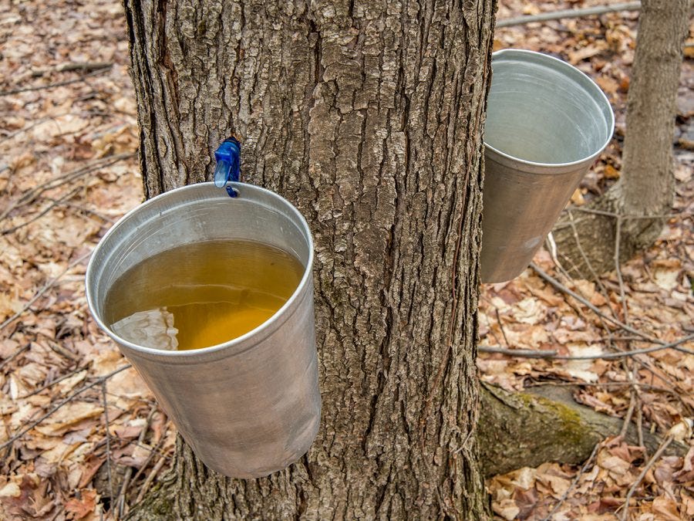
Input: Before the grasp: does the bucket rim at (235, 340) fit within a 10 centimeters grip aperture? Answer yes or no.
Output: no
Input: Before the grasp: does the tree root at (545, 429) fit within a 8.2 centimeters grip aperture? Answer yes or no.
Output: no
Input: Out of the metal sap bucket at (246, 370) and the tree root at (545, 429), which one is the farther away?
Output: the tree root
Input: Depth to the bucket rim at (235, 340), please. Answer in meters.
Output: approx. 0.846 meters
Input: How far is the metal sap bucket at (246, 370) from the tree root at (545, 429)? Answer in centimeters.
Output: approx. 89.4 centimeters
